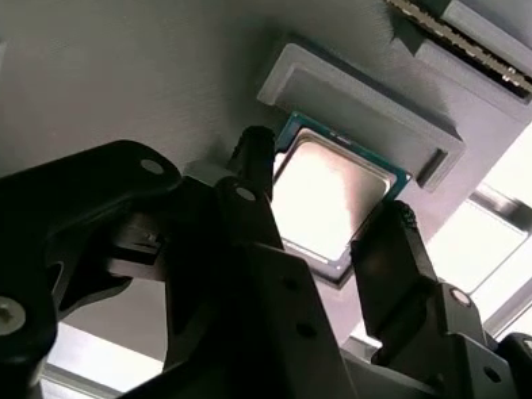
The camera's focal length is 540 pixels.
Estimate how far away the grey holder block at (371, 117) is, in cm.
14.9
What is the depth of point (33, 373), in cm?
6.5
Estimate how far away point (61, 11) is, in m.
0.14
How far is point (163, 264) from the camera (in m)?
0.11
